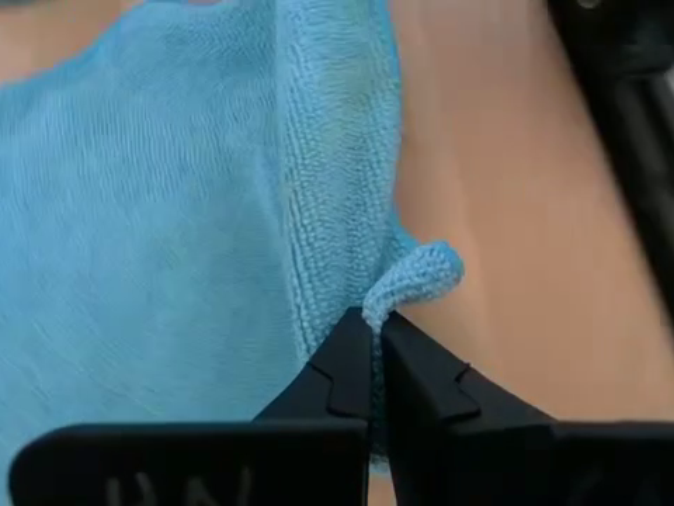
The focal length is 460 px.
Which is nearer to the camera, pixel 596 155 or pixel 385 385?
pixel 385 385

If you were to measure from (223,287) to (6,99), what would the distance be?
0.484 feet

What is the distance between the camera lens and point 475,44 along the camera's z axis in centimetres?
17.7

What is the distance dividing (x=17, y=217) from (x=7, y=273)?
24 mm

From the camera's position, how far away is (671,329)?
131mm

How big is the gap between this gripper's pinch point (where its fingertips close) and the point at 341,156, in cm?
4.9

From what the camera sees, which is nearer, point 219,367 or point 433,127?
point 219,367

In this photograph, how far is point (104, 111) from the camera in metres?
0.186

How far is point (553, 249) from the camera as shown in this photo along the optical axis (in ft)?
0.471

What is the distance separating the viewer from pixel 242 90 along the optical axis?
0.175m

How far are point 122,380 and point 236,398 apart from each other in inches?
1.59

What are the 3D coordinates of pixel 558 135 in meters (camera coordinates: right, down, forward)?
(0.076, -0.040, 0.158)

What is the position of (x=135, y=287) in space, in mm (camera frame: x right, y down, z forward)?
(-70, 12, 157)

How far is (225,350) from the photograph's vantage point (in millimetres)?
143

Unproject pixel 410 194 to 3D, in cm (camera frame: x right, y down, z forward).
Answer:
(2.5, -2.0, 15.8)

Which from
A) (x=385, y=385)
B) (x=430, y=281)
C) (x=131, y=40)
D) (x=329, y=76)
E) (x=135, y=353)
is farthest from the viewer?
(x=131, y=40)

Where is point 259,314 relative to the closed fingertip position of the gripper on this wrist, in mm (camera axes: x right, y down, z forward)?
(-32, -1, 35)

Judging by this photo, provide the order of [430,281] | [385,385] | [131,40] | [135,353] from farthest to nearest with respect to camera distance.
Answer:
[131,40]
[135,353]
[430,281]
[385,385]

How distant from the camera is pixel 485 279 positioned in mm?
143

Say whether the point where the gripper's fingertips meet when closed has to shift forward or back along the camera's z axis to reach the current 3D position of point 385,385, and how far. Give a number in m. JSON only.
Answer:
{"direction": "back", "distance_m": 0.025}

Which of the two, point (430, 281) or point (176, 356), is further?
point (176, 356)

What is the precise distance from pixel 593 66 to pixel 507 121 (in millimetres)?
37

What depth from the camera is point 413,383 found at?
0.228 feet

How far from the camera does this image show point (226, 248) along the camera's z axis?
15.5 cm

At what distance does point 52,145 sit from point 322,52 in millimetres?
127

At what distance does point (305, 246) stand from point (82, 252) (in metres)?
0.098

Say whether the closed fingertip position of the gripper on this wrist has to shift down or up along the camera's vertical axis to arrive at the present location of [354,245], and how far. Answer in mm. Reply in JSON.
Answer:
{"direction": "up", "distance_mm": 22}
